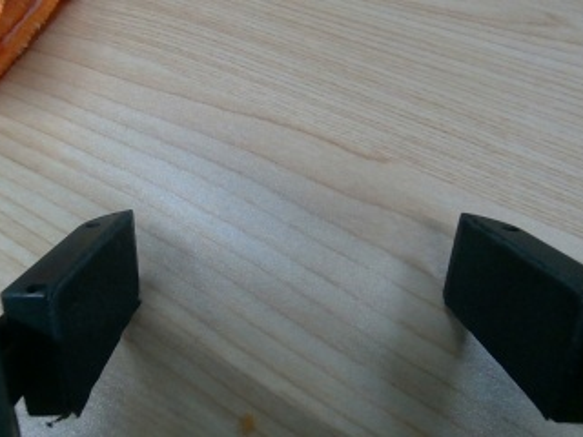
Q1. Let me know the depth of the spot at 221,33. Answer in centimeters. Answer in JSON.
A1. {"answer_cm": 14.6}

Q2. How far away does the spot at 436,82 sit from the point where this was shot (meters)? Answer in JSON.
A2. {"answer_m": 0.141}

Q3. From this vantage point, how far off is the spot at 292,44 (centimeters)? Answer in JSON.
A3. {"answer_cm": 14.5}

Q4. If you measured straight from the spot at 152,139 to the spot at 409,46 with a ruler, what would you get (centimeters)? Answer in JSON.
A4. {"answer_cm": 9.8}

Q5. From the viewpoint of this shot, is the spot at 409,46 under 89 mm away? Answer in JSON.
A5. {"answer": false}

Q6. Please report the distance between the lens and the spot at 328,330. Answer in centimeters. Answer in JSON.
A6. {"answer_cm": 9.8}

